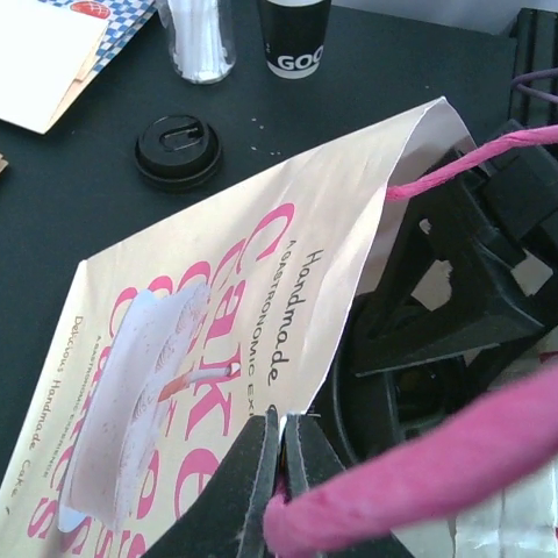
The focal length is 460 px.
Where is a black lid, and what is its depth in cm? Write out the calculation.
Pixel: (178, 150)
Edge pixels: (151, 179), (206, 124)
Apparent size = sqrt((206 - 151)**2 + (179 - 124)**2) = 78 px
Physical size ~ 7.7 cm
Depth = focal length * physical size / apparent size = 460 * 7.7 / 78 = 45.4 cm
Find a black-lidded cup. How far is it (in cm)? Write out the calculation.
Pixel: (294, 23)
Edge pixels: (264, 39), (323, 39)
Apparent size = 323 - 264 = 59 px
Physical size ~ 6.4 cm
Depth = focal length * physical size / apparent size = 460 * 6.4 / 59 = 49.9 cm
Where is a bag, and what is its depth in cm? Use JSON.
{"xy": [204, 322], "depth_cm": 18.5}
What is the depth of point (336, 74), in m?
0.525
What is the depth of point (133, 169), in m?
0.466
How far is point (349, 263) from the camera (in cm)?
12.5
